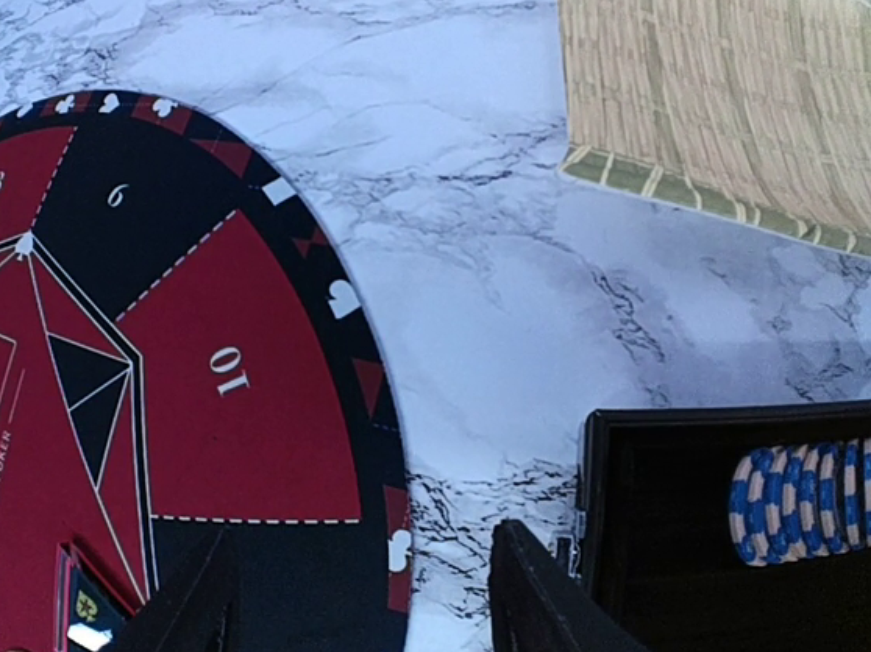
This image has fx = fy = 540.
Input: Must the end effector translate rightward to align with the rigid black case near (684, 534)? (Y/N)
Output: Y
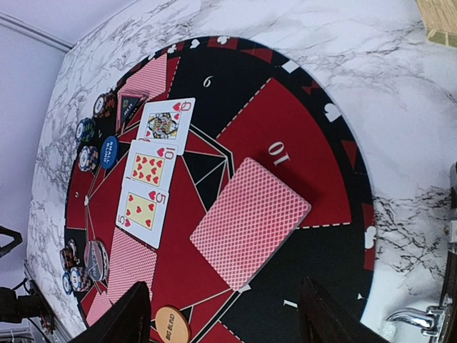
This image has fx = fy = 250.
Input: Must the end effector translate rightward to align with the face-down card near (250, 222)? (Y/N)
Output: Y
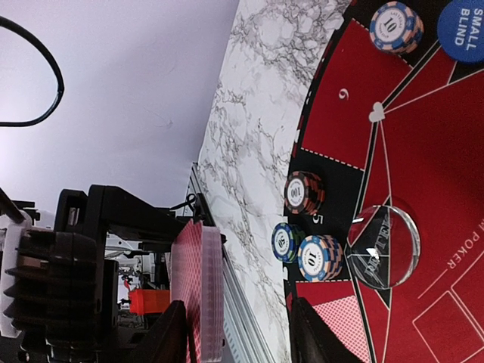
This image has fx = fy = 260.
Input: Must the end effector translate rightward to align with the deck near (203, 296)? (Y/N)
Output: N
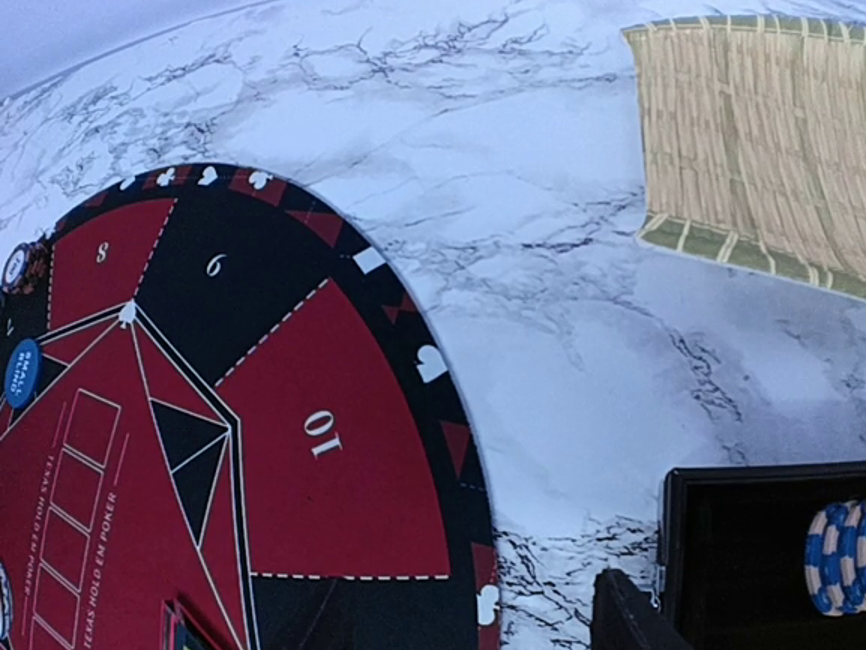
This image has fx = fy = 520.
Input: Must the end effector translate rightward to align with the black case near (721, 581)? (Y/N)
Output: Y
